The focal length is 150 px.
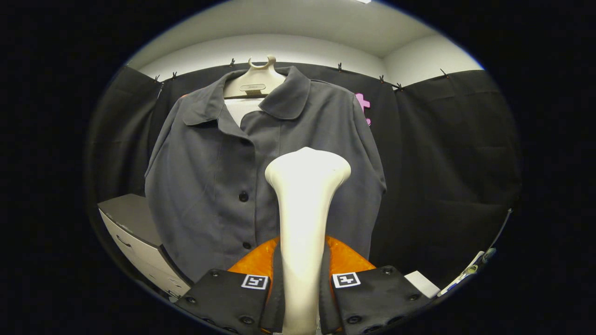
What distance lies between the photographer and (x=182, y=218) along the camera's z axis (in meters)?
0.204

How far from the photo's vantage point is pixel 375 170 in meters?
0.215

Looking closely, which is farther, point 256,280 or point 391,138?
point 391,138

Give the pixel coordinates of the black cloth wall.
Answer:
(447, 153)

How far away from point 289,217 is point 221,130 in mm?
178

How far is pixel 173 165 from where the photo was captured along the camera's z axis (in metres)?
0.210

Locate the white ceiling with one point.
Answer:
(298, 23)

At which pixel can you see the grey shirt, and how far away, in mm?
(219, 177), 221 mm

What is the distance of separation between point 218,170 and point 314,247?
198 millimetres

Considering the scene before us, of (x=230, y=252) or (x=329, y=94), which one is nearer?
(x=230, y=252)

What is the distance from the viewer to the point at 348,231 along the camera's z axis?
0.224 meters

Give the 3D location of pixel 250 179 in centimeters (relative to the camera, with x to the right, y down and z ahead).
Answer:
(-7.8, 1.1, 22.4)

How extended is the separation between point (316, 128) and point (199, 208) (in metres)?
0.256

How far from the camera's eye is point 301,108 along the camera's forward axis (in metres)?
0.237

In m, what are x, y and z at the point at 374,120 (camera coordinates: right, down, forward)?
(0.507, -0.423, 0.922)

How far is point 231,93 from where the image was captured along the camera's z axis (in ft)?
0.813

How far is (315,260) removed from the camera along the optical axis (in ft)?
0.318

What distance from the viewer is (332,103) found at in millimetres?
250

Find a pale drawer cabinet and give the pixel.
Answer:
(135, 237)

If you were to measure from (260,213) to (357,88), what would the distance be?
1156 millimetres

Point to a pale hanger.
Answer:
[255, 79]

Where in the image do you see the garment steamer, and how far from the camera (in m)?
(305, 209), 0.124 m

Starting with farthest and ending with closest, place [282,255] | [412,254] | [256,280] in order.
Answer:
[412,254] > [282,255] > [256,280]
